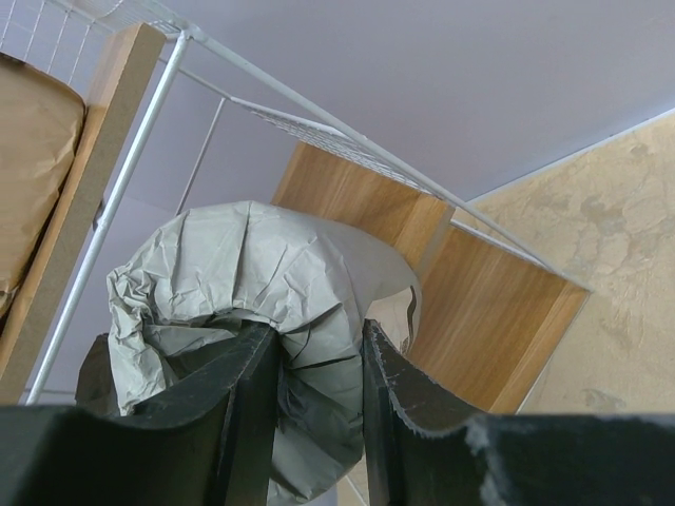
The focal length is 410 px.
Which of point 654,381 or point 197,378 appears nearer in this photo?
point 197,378

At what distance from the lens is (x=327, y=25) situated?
0.324 meters

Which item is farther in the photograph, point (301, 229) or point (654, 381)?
point (654, 381)

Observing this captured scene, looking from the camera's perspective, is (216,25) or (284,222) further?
(216,25)

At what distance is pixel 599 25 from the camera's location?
1.048 feet

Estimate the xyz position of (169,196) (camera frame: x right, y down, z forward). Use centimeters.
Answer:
(-22.5, -7.7, 52.7)

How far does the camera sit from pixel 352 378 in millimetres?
126

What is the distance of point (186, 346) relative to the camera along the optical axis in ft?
0.409

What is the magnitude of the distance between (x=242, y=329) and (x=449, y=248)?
41.5 cm

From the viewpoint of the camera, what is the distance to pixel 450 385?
0.457 m

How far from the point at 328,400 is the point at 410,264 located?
4.69 inches

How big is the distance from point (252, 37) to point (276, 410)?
0.315 meters

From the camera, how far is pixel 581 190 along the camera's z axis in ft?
1.380

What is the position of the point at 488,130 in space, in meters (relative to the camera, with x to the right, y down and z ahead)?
(0.149, -0.130, 0.422)

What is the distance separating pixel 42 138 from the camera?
0.176m

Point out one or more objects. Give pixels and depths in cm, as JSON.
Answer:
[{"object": "pale grey roll", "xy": [243, 274], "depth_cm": 12.2}, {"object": "shelf", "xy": [359, 195], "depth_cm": 28.2}]

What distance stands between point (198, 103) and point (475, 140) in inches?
11.18

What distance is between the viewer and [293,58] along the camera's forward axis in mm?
352
